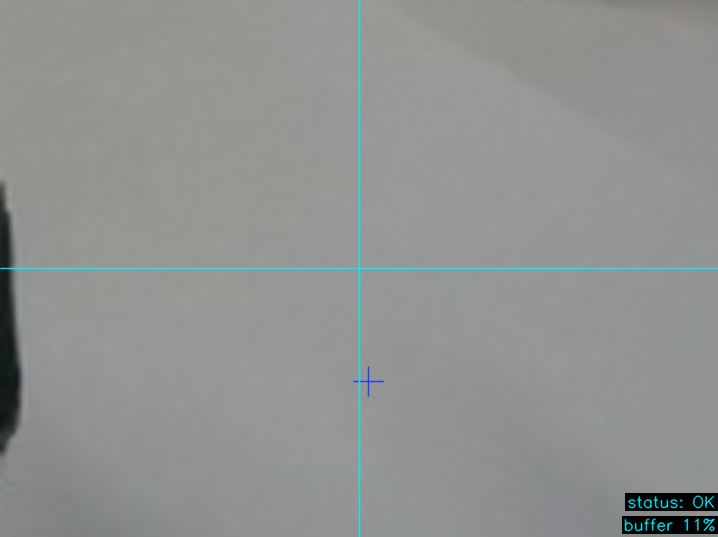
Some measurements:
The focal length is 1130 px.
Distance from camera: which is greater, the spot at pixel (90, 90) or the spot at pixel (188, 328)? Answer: the spot at pixel (90, 90)
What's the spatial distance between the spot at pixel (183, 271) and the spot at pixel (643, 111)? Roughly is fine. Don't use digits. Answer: five inches
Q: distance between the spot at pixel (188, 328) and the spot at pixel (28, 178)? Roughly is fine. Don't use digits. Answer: two inches
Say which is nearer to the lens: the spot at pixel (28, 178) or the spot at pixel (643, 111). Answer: the spot at pixel (28, 178)
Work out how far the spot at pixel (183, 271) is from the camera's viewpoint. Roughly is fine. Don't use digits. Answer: eight inches
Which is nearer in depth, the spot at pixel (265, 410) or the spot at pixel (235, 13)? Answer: the spot at pixel (265, 410)
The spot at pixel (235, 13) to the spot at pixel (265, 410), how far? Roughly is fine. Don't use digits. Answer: five inches
